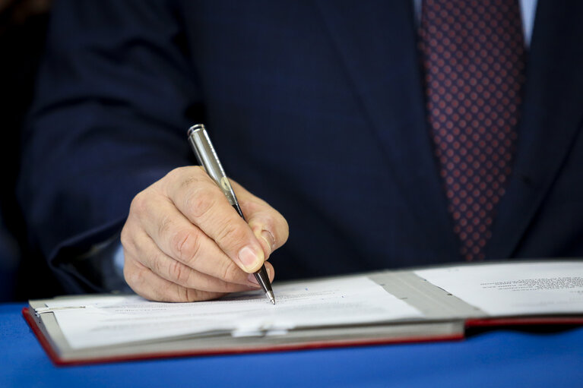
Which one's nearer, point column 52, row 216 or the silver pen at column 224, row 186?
the silver pen at column 224, row 186
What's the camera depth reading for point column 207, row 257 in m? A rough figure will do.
around 0.46 m
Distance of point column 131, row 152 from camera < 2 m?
yep
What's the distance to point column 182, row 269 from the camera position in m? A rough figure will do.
around 0.47 m
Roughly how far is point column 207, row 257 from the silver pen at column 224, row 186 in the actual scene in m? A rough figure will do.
around 0.05 m
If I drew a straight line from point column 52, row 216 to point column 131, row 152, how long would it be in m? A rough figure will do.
around 0.09 m
